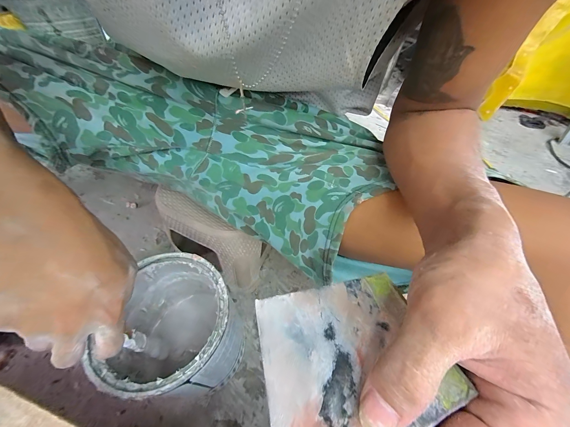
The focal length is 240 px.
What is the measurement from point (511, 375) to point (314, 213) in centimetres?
22.8

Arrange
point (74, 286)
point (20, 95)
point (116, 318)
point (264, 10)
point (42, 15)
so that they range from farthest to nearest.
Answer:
point (42, 15) > point (20, 95) > point (116, 318) > point (74, 286) > point (264, 10)

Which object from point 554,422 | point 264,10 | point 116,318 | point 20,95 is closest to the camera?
point 554,422

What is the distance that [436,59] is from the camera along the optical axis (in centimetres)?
21.3

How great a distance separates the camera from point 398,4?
16.1 cm

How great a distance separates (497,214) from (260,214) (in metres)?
0.254

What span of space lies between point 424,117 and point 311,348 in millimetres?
260

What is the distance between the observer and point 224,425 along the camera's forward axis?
1.286ft

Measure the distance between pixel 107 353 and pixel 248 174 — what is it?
236mm

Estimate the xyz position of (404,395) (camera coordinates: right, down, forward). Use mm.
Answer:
(50, 76, 102)

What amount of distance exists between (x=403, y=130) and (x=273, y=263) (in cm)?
39.7

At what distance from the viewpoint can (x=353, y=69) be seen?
0.209 metres

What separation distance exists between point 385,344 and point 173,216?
0.390 meters

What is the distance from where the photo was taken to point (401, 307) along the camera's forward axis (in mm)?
154

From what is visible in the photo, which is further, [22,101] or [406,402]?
[22,101]

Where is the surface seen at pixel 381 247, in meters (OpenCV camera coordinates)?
(0.118, 0.042, 0.297)

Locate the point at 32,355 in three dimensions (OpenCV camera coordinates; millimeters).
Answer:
(-462, 259, 447)

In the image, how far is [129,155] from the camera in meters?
0.353

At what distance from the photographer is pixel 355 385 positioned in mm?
130

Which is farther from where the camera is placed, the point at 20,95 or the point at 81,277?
the point at 20,95

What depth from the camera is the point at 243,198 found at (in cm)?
34.9

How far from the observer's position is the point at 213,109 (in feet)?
0.989

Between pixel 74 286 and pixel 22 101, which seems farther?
pixel 22 101
